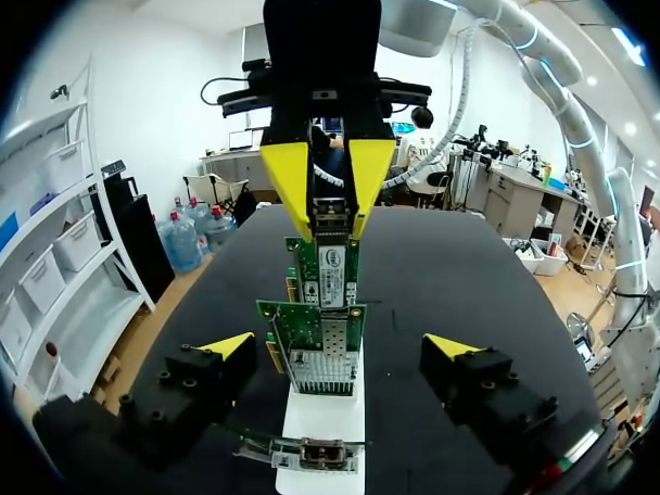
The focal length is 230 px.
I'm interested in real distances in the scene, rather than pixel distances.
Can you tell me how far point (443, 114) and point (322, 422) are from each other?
10.545 ft

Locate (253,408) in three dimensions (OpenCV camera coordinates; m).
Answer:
(-0.084, 0.172, 0.190)

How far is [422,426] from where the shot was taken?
0.167 meters

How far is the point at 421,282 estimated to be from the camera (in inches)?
14.33

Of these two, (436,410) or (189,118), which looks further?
(189,118)

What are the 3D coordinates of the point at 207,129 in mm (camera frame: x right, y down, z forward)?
(-1513, -1456, 2254)

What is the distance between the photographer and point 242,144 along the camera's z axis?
2367mm

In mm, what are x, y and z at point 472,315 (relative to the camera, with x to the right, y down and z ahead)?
(219, 104, 291)

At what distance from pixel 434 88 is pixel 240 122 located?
8.701ft

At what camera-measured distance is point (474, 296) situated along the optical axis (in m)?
0.323

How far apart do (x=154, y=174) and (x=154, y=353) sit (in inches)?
82.43

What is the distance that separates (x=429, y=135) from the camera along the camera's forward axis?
1.755m

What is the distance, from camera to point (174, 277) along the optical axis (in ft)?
4.962

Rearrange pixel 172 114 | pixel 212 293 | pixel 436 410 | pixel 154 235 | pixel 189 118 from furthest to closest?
pixel 189 118 > pixel 172 114 > pixel 154 235 > pixel 212 293 > pixel 436 410

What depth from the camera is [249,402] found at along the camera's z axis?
19.6 centimetres

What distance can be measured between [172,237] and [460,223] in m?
1.784

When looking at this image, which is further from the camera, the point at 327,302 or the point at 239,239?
the point at 239,239

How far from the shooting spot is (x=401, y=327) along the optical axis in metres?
0.287

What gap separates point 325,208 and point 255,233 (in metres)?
0.463

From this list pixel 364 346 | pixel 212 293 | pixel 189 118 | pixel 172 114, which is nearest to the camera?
pixel 364 346

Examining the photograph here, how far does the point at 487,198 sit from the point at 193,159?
3075 millimetres

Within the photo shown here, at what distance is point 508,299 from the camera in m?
0.308
